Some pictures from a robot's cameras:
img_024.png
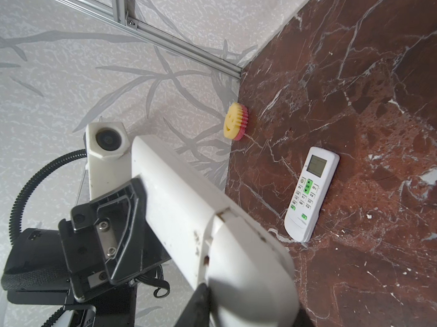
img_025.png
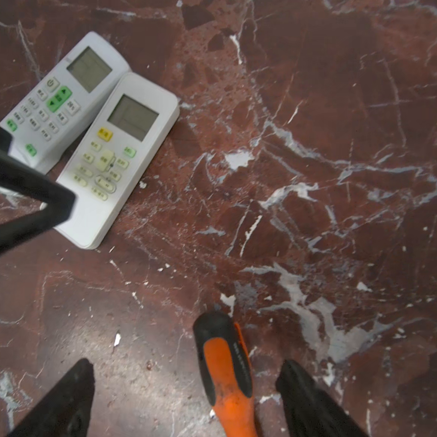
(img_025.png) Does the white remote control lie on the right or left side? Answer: Left
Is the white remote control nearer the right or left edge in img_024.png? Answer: Right
